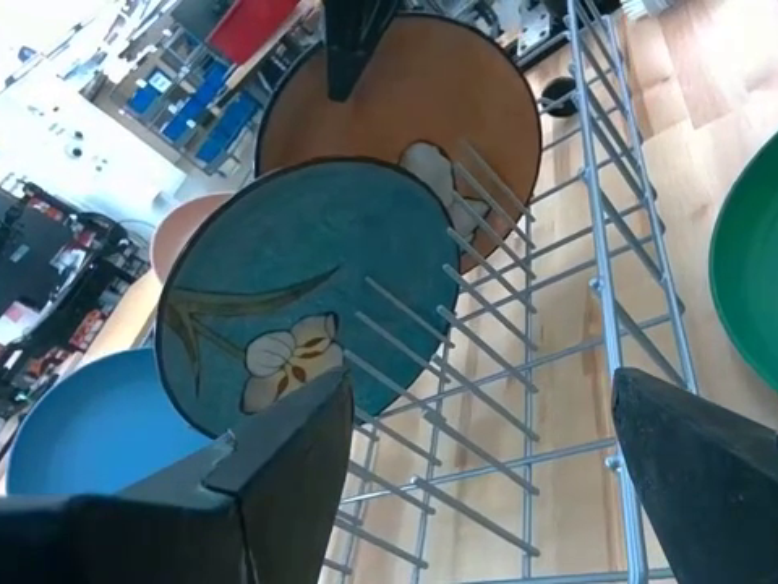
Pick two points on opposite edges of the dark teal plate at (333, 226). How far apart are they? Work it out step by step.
Physical size ≈ 19.5 cm
Opposite edges: (158, 324), (457, 250)
Apparent size = √((457 - 158)² + (324 - 250)²) = 308 px
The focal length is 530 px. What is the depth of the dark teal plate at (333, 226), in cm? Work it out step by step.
Depth = focal length · physical size / apparent size = 530 · 19.5 / 308 = 33.6 cm
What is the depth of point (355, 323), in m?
0.367
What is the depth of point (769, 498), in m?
0.064
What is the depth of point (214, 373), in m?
0.306
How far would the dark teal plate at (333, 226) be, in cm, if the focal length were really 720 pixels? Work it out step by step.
Depth = focal length · physical size / apparent size = 720 · 19.5 / 308 = 45.6 cm
